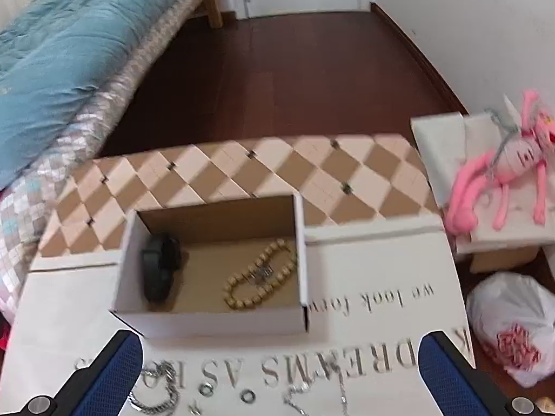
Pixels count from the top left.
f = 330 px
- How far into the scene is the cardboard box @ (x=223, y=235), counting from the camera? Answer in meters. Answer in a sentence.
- The z-distance from the camera to the cardboard box @ (x=223, y=235) is 0.383m.
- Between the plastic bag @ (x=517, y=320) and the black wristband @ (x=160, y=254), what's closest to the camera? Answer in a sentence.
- Between the plastic bag @ (x=517, y=320) and the black wristband @ (x=160, y=254), the one closer to the camera is the black wristband.
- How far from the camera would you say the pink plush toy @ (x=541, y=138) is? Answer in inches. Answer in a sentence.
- The distance from the camera to the pink plush toy @ (x=541, y=138) is 22.9in.
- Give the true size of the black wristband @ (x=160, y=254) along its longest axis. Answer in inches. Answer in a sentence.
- Based on the photo, the length of the black wristband @ (x=160, y=254) is estimated at 2.9in.
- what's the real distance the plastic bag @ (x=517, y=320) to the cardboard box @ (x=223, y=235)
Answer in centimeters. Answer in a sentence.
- The estimated distance from the cardboard box @ (x=223, y=235) to the plastic bag @ (x=517, y=320) is 63.8cm.
